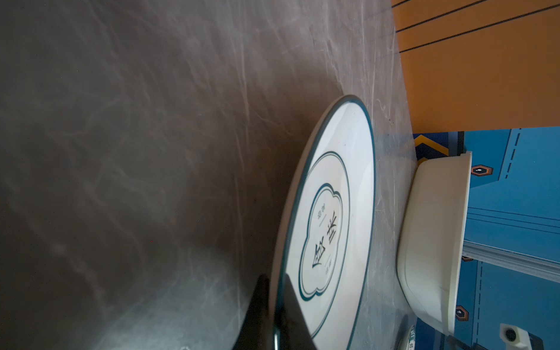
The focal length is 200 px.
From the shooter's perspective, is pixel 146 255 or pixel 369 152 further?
pixel 369 152

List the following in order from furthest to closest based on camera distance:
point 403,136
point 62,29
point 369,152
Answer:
point 403,136 > point 369,152 > point 62,29

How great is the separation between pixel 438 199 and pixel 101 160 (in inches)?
19.15

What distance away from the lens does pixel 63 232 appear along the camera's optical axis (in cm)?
6.4

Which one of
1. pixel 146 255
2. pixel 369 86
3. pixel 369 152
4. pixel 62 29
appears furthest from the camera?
pixel 369 86

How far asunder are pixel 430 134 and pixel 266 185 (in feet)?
1.666

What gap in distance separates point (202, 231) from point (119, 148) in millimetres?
50

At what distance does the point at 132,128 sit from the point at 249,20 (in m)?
0.083

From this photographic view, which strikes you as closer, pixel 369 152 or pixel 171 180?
pixel 171 180

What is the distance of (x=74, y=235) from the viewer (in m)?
0.066

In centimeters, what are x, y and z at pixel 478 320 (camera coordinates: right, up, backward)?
(66.0, -45.2, -69.3)

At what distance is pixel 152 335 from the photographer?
8.7 centimetres

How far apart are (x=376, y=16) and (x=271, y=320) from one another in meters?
0.308

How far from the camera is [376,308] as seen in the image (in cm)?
33.7

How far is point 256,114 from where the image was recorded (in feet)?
0.391

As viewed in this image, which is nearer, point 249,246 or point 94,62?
point 94,62

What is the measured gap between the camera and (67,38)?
6.1 cm

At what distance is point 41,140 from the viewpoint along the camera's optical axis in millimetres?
59

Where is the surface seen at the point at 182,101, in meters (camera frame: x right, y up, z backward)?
(-0.044, 0.031, -0.088)

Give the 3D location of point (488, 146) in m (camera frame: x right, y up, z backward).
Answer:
(0.443, 0.056, -0.438)

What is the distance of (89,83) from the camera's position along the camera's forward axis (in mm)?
65

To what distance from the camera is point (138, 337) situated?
0.272ft

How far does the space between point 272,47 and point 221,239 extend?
11.3cm
